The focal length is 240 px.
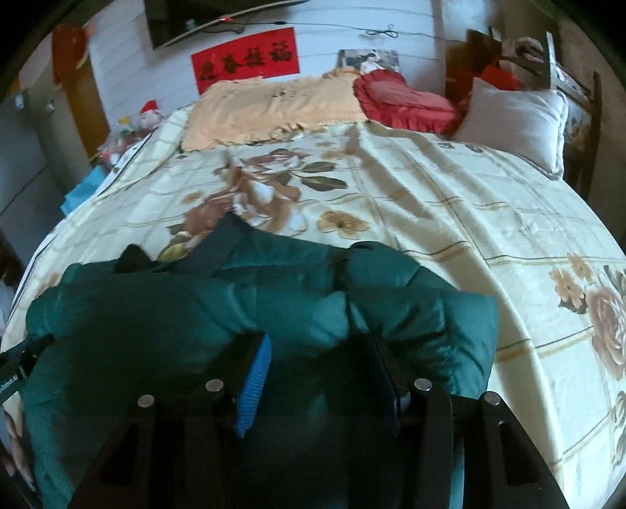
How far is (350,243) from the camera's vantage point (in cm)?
21.7

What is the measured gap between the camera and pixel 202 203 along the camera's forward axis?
31.8 centimetres

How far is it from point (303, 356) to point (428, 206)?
0.199 m

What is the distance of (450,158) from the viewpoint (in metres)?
0.321

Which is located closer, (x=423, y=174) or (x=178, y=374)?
(x=178, y=374)

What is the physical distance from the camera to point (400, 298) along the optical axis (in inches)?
4.88

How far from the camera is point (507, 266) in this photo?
179 millimetres

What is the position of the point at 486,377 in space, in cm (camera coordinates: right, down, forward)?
(9.1, 5.2, 9.6)

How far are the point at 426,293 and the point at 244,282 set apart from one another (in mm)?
106

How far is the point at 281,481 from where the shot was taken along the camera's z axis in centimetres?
6.7

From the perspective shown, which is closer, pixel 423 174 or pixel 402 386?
pixel 402 386

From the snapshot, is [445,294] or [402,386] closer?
[402,386]

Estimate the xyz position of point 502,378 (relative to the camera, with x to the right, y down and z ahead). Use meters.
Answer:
(0.129, 0.069, 0.119)

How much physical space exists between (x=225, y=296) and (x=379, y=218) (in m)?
0.173

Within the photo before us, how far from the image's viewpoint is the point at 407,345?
0.109 meters

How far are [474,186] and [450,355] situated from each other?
28.8cm

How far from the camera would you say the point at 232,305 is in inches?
4.95

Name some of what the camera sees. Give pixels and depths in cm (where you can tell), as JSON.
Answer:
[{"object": "peach fringed blanket", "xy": [273, 105], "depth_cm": 64.8}, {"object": "red heart-shaped cushion", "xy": [403, 102], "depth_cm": 57.0}, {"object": "white pillow", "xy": [516, 121]}, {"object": "jacket", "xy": [195, 313], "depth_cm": 12.2}]
